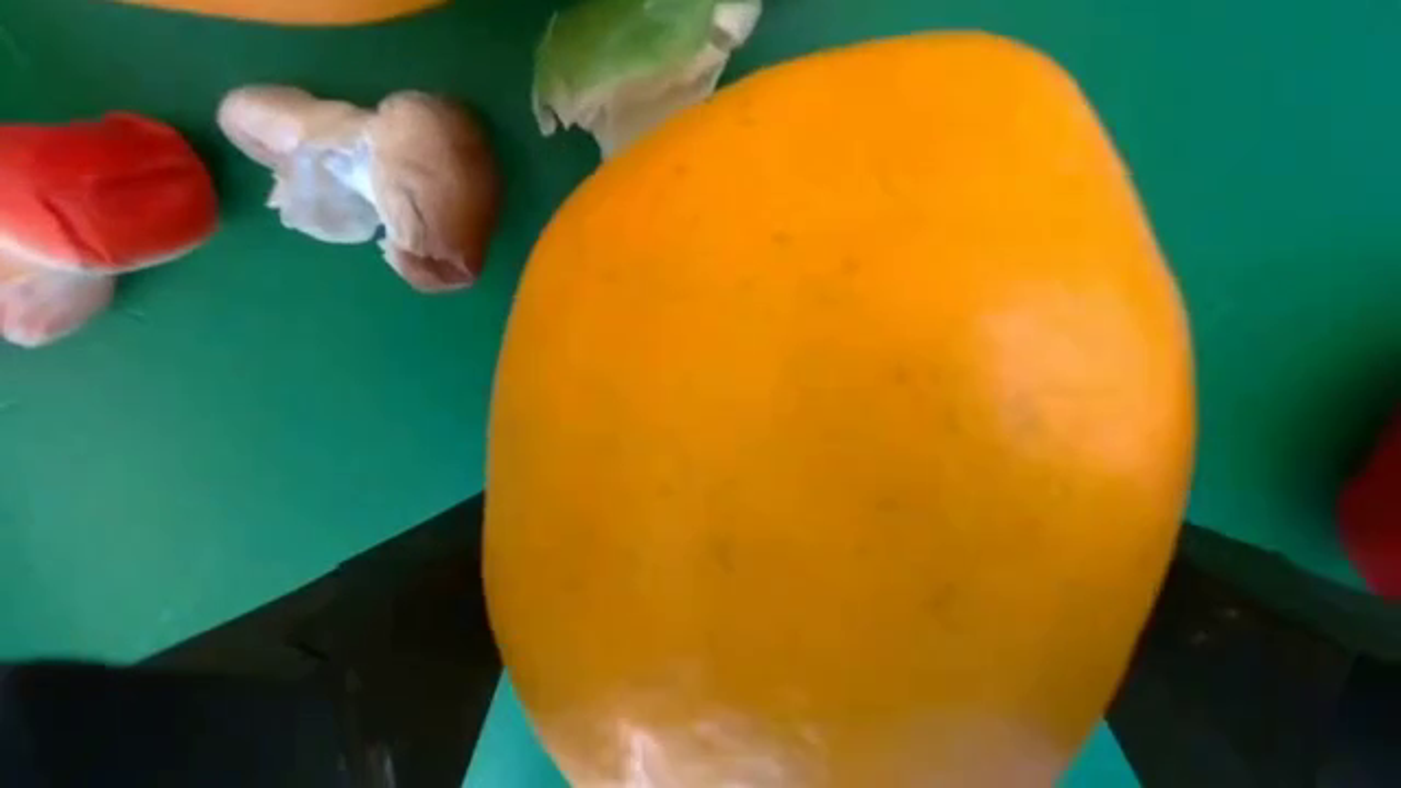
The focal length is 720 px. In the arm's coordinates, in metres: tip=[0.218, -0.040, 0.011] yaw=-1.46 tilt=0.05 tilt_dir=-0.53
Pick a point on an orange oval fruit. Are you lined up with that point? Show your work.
Orange oval fruit: pixel (843, 416)
Spot straight below the gripper: (769, 512)
Offset right in the image ≈ -0.001 m
Offset up in the image ≈ 0.031 m
Image right, in the arm's axes = (cos(yaw), sin(yaw)) = (cos(-1.46), sin(-1.46)) = (0.111, -0.994)
Image up, in the arm's axes = (-sin(yaw), cos(yaw)) = (0.994, 0.111)
Move = offset right × image right + offset up × image up = -0.001 × (0.111, -0.994) + 0.031 × (0.994, 0.111) = (0.031, 0.004) m
Goal = tip + move = (0.218, -0.040) + (0.031, 0.004) = (0.249, -0.036) m
Length of the move = √(0.031² + 0.004²) = 0.031 m
Lined up (within 0.02 m)? 0.031 ≥ 0.02, so no
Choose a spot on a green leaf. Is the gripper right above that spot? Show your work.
Green leaf: pixel (624, 62)
Spot straight below the gripper: (769, 512)
Offset right in the image ≈ -0.020 m
Offset up in the image ≈ 0.063 m
Image right, in the arm's axes = (cos(yaw), sin(yaw)) = (cos(-1.46), sin(-1.46)) = (0.111, -0.994)
Image up, in the arm's axes = (-sin(yaw), cos(yaw)) = (0.994, 0.111)
Move = offset right × image right + offset up × image up = -0.020 × (0.111, -0.994) + 0.063 × (0.994, 0.111) = (0.060, 0.027) m
Goal = tip + move = (0.218, -0.040) + (0.060, 0.027) = (0.278, -0.013) m
Length of the move = √(0.060² + 0.027²) = 0.066 m
Lined up (within 0.02 m)? 0.066 ≥ 0.02, so no
